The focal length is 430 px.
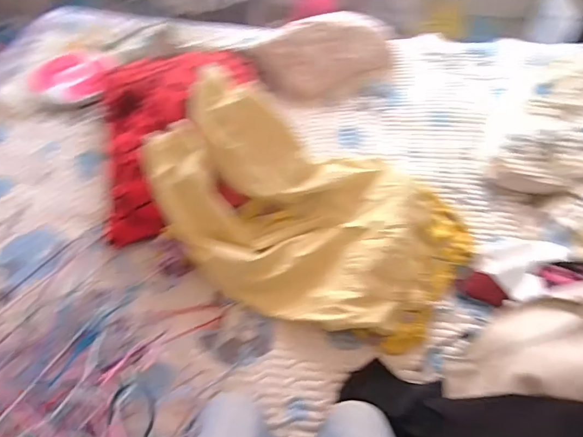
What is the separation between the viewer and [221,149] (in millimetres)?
971

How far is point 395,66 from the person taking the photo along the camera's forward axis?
4.481 ft

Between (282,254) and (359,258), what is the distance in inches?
6.59

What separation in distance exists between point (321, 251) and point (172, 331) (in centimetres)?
34.8

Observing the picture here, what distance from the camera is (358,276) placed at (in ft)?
2.889

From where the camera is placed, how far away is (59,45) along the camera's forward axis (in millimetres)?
1446

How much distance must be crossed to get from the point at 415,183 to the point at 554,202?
0.323m

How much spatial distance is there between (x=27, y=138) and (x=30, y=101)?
0.135 metres

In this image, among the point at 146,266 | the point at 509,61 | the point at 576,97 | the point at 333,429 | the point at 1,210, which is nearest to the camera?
the point at 333,429

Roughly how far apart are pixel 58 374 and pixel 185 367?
0.713ft

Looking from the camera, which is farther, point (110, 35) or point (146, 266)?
point (110, 35)

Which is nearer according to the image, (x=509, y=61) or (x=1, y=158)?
(x=1, y=158)

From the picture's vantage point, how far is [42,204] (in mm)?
1042

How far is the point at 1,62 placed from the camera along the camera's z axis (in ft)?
4.621

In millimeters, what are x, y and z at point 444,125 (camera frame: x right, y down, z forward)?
(446, -272, 1243)

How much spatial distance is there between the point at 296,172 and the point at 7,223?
0.693 m

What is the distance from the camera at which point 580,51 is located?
1.262 metres

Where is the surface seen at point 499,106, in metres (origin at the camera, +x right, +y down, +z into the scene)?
(0.606, -0.326, 1.243)

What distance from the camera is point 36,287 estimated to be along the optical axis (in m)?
0.881

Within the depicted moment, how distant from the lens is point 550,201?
101.6 cm

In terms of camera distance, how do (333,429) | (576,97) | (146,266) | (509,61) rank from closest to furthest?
(333,429), (146,266), (576,97), (509,61)

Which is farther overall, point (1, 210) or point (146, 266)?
point (1, 210)

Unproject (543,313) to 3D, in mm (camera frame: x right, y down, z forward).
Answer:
(341, 129, 578)
